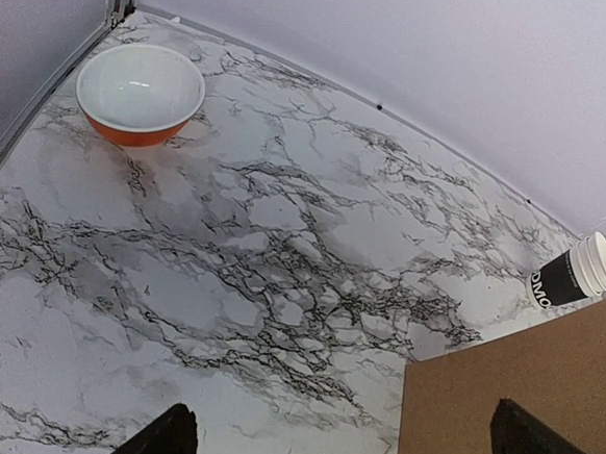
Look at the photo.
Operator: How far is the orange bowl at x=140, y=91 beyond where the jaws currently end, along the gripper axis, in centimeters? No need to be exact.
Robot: Roughly 25 cm.
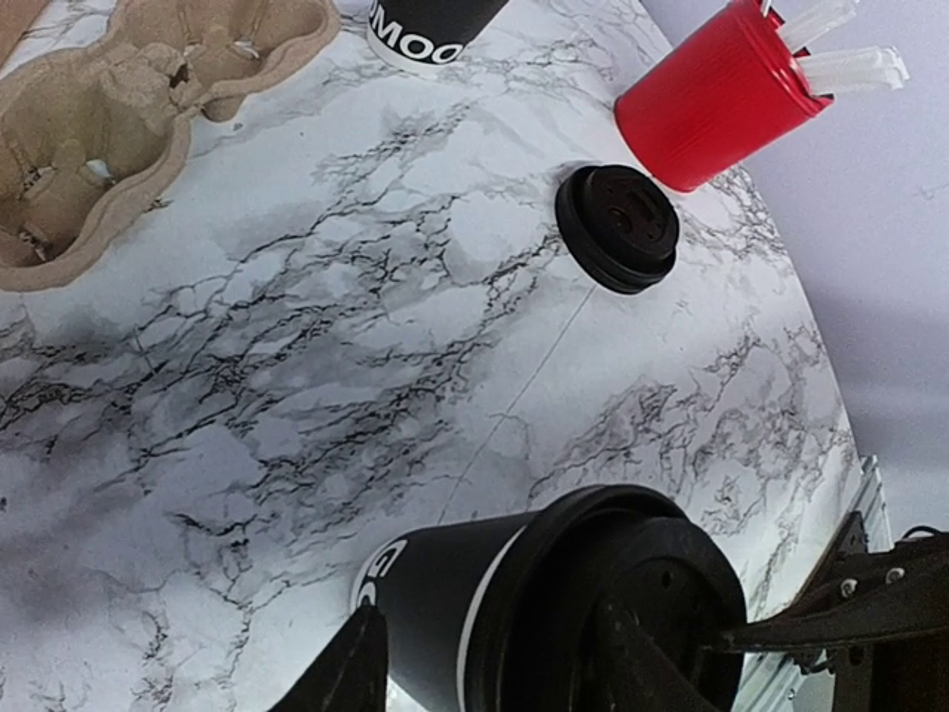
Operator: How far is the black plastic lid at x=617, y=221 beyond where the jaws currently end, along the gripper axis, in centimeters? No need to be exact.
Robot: Roughly 23 cm.
